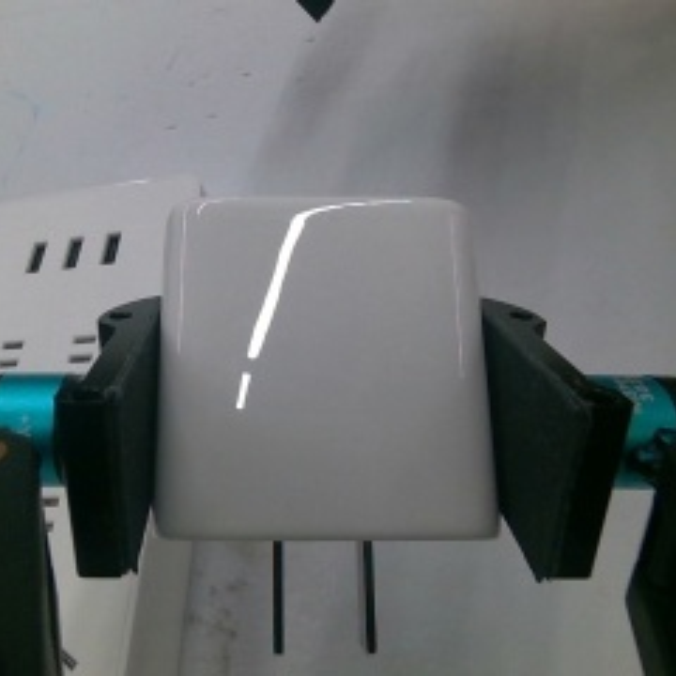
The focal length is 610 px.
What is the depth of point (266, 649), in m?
0.15
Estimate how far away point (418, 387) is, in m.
0.09
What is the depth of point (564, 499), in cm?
7.3
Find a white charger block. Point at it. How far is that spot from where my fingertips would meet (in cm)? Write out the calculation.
Where the fingertips would meet: at (314, 348), depth ~ 11.2 cm
White charger block: at (328, 429), depth ~ 9.0 cm
Forward = object depth - fingertip depth = 9.0 - 11.2 = -2.2 cm
Right of the fingertips ~ 0.0 cm
Down from the fingertips ~ 1.1 cm
Straight-line distance = sqrt(forward**2 + right**2 + down**2) = sqrt((-2.2)**2 + 0.0**2 + 1.1**2) = 2.5 cm
